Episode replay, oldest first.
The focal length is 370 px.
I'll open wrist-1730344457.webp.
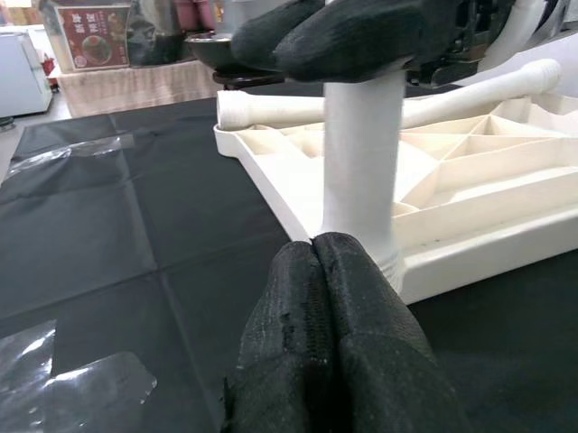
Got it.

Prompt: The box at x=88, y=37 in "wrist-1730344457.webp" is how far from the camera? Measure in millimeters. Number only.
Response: 1052

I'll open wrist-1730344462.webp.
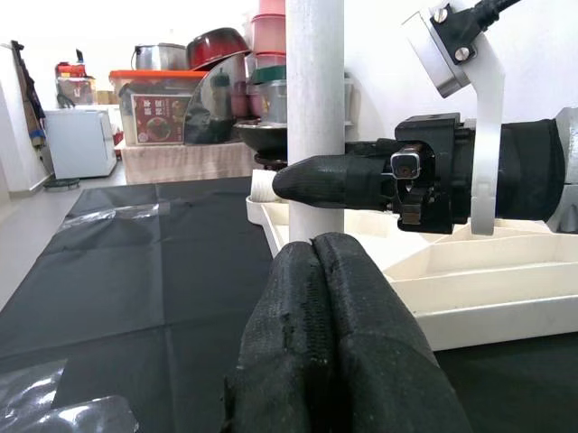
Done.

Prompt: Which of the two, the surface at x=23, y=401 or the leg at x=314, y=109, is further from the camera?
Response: surface at x=23, y=401

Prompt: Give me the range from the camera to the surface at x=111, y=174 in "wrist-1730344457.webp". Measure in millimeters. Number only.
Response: 441

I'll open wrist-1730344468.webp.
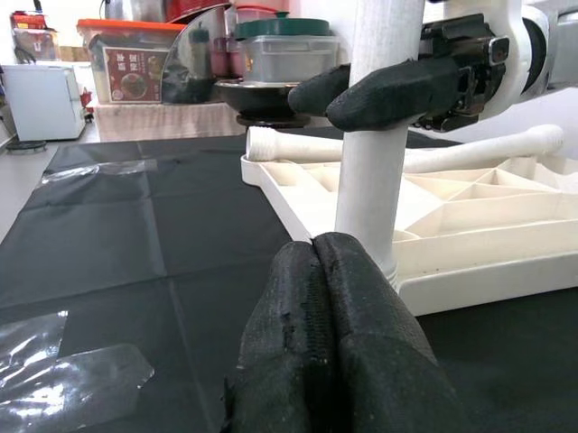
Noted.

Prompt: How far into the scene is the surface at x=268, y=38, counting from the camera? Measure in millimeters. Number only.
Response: 1011

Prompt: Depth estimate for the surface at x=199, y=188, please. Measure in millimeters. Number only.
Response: 498

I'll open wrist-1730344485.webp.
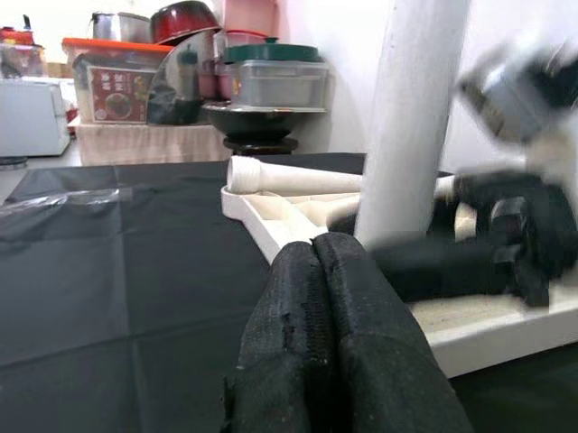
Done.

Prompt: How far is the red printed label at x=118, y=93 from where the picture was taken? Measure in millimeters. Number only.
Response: 1123

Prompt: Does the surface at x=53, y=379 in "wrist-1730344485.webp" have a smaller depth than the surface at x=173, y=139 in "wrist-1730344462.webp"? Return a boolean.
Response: true

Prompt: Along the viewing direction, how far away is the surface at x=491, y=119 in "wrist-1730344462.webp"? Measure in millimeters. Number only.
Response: 155

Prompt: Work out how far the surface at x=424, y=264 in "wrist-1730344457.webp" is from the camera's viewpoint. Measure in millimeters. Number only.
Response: 234

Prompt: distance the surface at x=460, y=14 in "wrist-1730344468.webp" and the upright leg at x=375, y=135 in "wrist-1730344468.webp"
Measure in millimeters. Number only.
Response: 85

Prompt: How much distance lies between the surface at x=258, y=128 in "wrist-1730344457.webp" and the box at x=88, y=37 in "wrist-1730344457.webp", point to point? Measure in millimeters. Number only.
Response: 894

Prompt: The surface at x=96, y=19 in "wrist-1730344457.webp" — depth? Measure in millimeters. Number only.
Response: 1045

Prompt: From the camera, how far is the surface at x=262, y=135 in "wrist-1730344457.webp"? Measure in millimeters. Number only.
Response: 441

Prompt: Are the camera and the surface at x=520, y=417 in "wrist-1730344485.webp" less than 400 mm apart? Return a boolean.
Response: true

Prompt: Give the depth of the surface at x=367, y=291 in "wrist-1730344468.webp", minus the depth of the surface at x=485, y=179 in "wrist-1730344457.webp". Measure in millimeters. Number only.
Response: -262

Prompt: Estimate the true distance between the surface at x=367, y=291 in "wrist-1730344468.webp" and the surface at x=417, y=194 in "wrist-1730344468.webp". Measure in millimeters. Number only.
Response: 369

